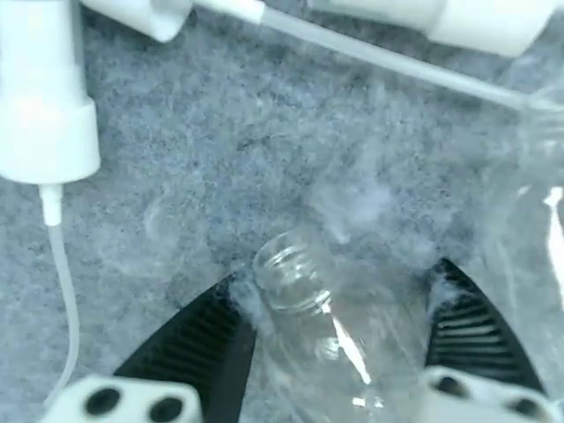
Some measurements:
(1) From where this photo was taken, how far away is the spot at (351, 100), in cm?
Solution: 9.6
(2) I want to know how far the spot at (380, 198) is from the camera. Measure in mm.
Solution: 106
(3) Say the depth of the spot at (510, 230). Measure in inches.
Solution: 4.2
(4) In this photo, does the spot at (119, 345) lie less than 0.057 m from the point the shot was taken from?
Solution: nope
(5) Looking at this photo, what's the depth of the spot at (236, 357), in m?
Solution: 0.101
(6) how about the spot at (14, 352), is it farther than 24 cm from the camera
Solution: nope
